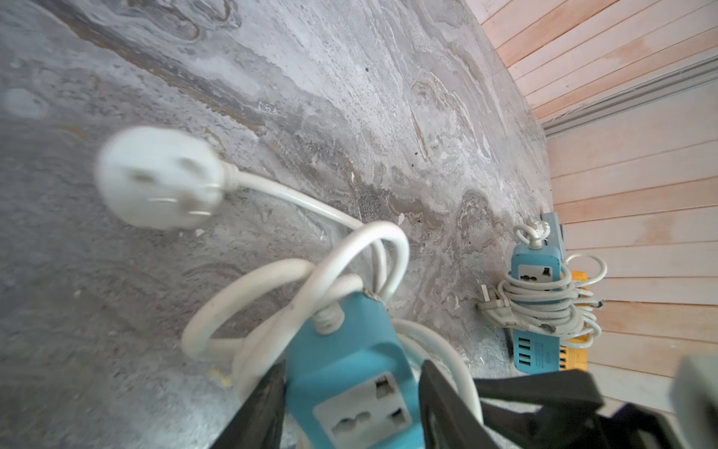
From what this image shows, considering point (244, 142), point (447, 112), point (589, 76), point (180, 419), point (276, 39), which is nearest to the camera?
point (180, 419)

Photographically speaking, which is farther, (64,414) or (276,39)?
(276,39)

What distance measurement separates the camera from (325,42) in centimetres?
18.7

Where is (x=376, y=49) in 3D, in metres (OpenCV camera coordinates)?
(0.022, -0.152, 0.227)

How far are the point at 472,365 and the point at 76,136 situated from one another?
13.36 inches

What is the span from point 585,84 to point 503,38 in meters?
0.275

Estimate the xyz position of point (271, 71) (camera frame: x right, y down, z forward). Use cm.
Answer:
(-5.0, -9.1, 15.5)

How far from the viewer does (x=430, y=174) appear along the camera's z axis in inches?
10.34

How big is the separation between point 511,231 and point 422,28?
301 millimetres

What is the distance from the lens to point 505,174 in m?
0.416

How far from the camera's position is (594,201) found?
623 mm

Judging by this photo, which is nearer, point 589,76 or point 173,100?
point 173,100

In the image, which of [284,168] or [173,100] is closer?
[173,100]

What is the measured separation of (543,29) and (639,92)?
1.061 feet

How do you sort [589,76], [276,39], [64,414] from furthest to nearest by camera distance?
[589,76] → [276,39] → [64,414]

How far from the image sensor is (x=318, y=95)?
0.582 feet

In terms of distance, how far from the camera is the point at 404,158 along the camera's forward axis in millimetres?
235

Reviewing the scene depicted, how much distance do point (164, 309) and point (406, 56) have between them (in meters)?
0.284

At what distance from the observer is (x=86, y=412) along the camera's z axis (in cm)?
9.0

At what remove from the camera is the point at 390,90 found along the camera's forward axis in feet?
0.765

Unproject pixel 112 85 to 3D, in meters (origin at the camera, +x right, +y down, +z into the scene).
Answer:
(-0.101, -0.057, 0.106)

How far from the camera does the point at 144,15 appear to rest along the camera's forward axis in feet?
0.383
